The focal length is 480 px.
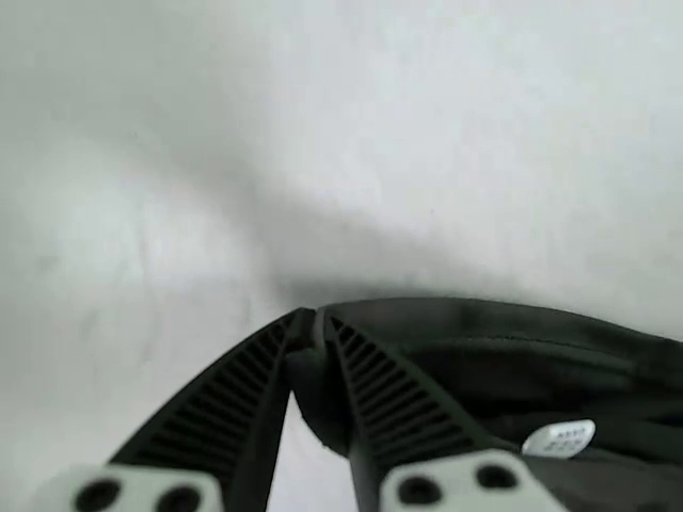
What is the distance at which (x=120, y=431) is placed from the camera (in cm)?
19.1

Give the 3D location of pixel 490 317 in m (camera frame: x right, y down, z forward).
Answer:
(0.049, 0.020, 0.160)

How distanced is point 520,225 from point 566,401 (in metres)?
0.062

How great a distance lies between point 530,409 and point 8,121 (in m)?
0.186

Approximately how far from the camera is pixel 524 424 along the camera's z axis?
0.527 ft

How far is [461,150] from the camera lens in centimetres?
14.7

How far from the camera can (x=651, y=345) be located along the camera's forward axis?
0.165 meters

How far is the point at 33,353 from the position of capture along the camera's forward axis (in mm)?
175

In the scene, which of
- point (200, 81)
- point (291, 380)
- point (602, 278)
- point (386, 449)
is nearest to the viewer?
point (386, 449)

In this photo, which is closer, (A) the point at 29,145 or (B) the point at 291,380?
(B) the point at 291,380

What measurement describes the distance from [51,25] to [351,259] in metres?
0.109

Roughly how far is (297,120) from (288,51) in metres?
0.018

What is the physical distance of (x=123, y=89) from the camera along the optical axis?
138 millimetres

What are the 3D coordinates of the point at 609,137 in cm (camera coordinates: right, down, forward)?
(8.1, -3.6, 14.6)

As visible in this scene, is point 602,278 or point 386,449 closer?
point 386,449

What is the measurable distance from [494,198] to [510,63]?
0.040 metres

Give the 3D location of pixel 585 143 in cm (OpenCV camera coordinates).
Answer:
(7.4, -3.4, 14.6)

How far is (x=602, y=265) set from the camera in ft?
0.534

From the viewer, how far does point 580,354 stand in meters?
0.158

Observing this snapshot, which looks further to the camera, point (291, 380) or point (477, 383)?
point (477, 383)

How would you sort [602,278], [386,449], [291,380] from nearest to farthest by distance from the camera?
[386,449], [291,380], [602,278]

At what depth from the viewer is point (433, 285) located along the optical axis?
165 millimetres
